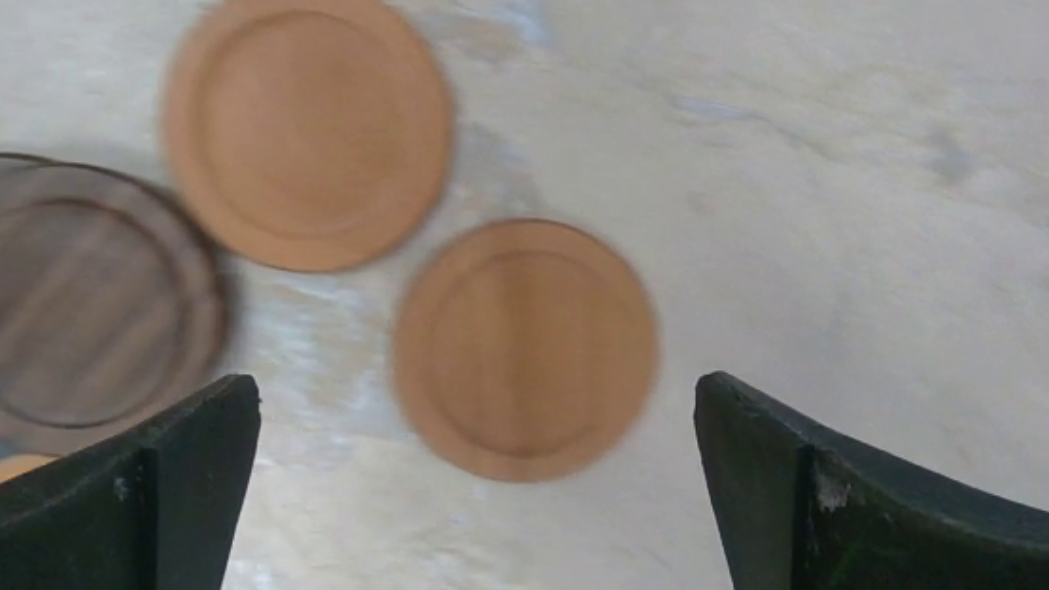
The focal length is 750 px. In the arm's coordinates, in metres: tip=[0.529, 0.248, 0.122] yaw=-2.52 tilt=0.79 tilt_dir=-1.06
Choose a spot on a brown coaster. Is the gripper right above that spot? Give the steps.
Brown coaster: pixel (524, 348)
Spot straight below the gripper: (446, 324)
Offset right in the image ~ 0.026 m
Offset up in the image ~ -0.009 m
Image right, in the arm's axes = (cos(yaw), sin(yaw)) = (cos(-2.52), sin(-2.52)) = (-0.813, -0.582)
Image up, in the arm's axes = (-sin(yaw), cos(yaw)) = (0.582, -0.813)
Move = offset right * image right + offset up * image up = 0.026 * (-0.813, -0.582) + (-0.009) * (0.582, -0.813) = (-0.026, -0.008) m
Target = tip + move = (0.529, 0.248) + (-0.026, -0.008) = (0.503, 0.240) m
Length of the move = sqrt((-0.026)**2 + (-0.008)**2) = 0.027 m
Lined up (within 0.02 m)? 0.027 >= 0.02, so no
